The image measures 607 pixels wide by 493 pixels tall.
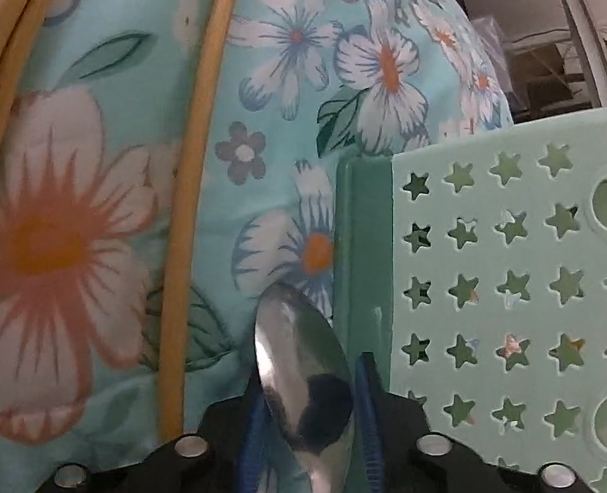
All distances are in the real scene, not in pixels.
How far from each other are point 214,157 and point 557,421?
0.119 metres

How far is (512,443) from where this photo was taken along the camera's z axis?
0.098 meters

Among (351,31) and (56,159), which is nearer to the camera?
(56,159)

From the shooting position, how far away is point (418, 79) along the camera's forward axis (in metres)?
0.183

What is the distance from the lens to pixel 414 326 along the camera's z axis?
0.426ft

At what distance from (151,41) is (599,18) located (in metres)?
2.733

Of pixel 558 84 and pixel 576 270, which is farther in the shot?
pixel 558 84

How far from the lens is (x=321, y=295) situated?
0.453 feet

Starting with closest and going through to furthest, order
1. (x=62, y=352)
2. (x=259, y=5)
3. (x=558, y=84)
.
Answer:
(x=62, y=352) < (x=259, y=5) < (x=558, y=84)

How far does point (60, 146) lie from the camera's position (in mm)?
67

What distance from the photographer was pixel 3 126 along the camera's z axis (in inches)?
2.32

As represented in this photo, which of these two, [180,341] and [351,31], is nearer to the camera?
[180,341]

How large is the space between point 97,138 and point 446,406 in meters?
0.121

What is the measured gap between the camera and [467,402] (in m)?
0.111

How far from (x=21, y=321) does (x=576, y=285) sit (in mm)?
132

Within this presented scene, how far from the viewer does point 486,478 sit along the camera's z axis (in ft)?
0.203

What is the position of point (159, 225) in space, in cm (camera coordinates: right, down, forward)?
(-3.1, -0.5, 8.5)

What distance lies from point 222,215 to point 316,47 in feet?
0.232

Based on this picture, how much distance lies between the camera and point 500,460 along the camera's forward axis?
99mm

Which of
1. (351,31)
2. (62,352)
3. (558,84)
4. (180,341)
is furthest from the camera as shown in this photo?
(558,84)

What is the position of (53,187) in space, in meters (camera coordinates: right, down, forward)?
(-0.047, -0.012, 0.066)

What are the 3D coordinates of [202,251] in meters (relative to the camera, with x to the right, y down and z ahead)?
(-0.025, 0.001, 0.099)
